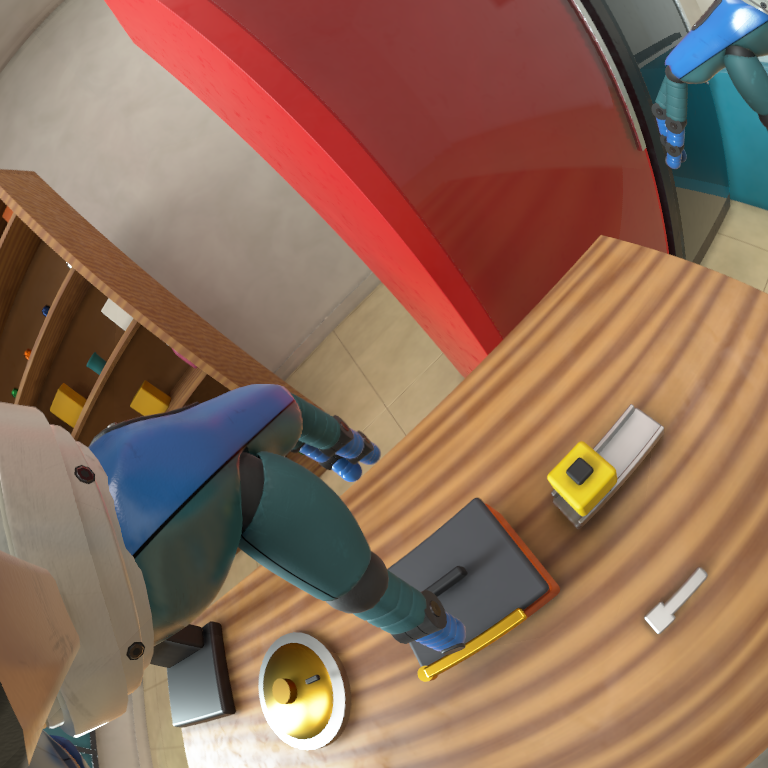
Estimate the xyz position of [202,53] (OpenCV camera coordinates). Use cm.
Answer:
(-32.3, -58.8, 34.5)

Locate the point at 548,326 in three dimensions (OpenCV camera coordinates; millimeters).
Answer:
(240, -84, 459)

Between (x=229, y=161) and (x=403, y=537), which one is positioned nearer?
(x=403, y=537)

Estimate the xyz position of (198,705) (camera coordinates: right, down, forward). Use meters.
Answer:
(-0.351, 0.609, 0.377)

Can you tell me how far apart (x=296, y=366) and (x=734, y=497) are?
2.89 m

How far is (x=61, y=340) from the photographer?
129.9cm

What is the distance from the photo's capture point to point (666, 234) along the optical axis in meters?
0.87

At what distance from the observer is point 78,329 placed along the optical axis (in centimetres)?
133.8

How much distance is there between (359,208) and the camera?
1.995 ft

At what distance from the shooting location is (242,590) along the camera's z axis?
543 millimetres

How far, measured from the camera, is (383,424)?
1.78m

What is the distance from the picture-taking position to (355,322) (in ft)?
8.68

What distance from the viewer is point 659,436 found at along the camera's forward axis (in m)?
0.26

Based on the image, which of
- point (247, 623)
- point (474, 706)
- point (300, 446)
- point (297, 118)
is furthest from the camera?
point (247, 623)

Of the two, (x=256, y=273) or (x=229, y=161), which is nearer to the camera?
(x=229, y=161)

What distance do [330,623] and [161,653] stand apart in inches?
16.80

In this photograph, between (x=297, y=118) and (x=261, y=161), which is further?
(x=261, y=161)

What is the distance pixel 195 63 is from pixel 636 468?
39.61 inches

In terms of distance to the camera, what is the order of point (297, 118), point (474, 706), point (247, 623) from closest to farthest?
1. point (474, 706)
2. point (297, 118)
3. point (247, 623)

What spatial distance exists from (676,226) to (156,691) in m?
4.32

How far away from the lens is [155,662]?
0.45 metres

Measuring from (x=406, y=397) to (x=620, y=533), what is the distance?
5.024 feet

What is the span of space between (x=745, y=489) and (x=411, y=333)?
6.394ft
